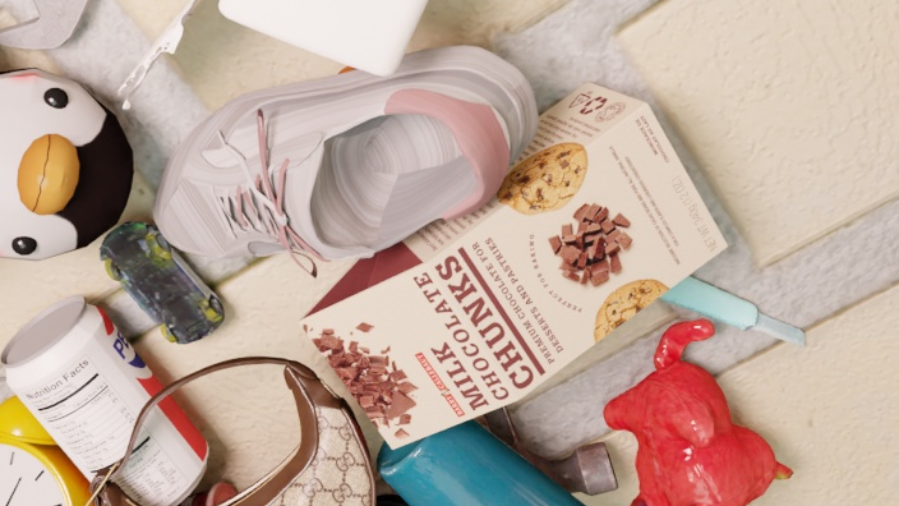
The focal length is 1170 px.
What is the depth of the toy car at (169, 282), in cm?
70.1
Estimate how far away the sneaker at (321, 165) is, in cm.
60.9
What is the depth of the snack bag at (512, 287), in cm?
62.9
